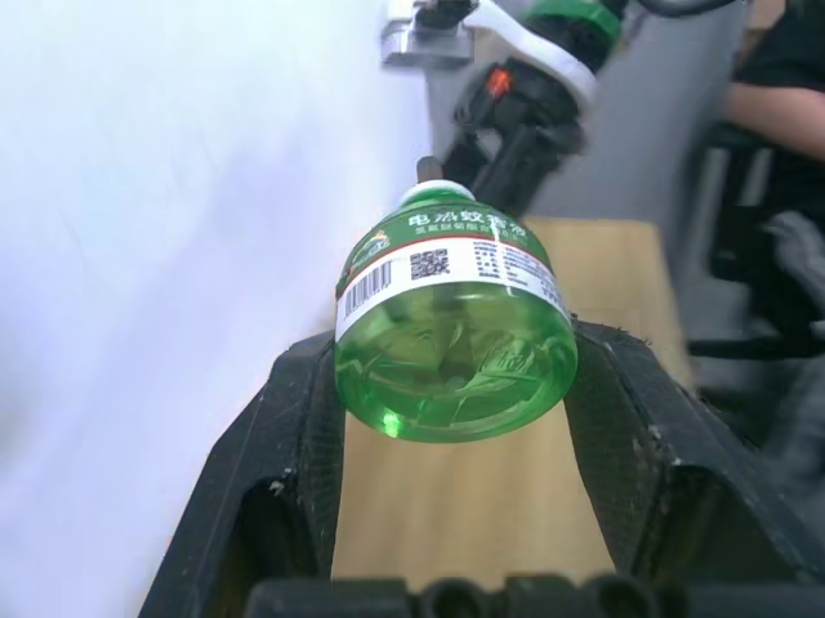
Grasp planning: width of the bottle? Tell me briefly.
roughly 39 millimetres
